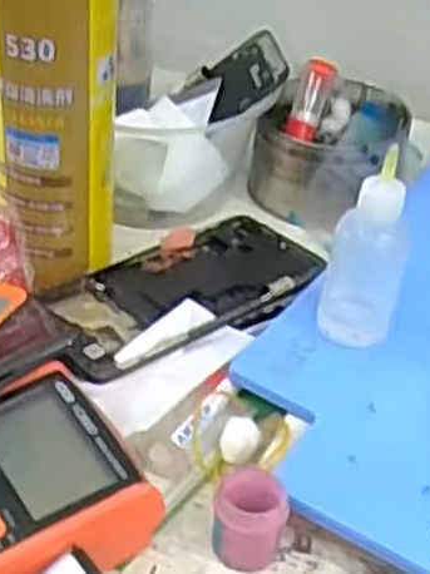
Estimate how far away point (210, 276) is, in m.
0.528
